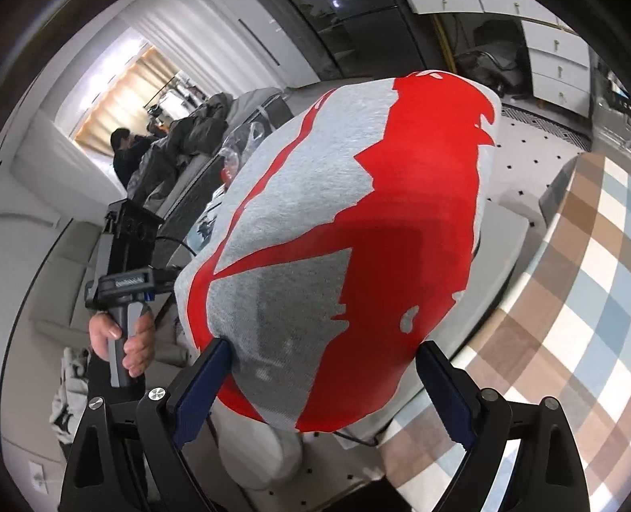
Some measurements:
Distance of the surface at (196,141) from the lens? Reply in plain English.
The depth is 110.5 cm.
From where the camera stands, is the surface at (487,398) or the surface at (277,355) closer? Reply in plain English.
Going with the surface at (487,398).
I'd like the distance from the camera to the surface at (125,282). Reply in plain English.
The surface at (125,282) sits about 15.2 cm away.
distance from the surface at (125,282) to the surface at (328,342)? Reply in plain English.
It's about 16.3 cm.
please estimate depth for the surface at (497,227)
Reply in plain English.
About 23.6 cm from the camera.
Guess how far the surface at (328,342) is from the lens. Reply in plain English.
10.3 cm, roughly.
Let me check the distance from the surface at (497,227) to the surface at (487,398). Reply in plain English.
Roughly 24.9 cm in a straight line.
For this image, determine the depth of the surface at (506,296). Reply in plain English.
Its depth is about 23.2 cm.
